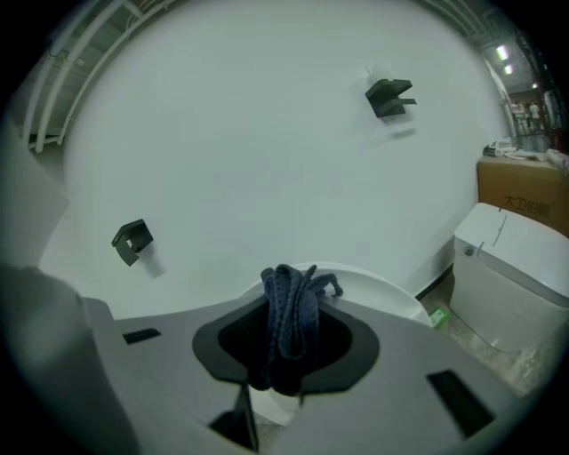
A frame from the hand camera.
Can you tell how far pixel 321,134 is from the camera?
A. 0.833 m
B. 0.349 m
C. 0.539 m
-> B
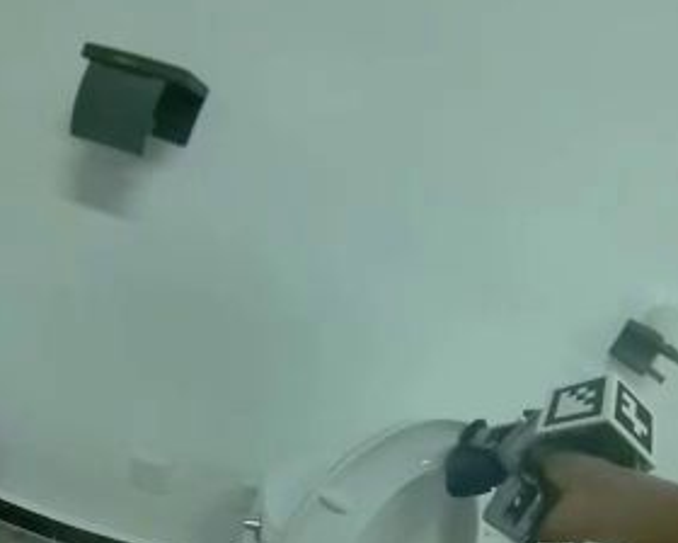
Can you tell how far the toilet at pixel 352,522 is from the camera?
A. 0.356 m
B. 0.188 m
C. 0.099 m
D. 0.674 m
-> A
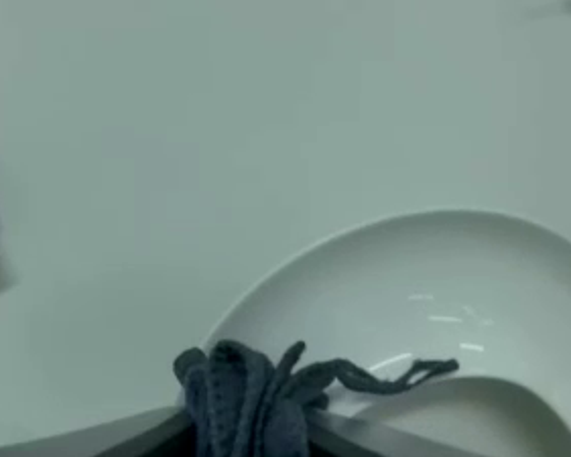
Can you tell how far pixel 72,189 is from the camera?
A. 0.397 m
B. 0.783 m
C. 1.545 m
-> A
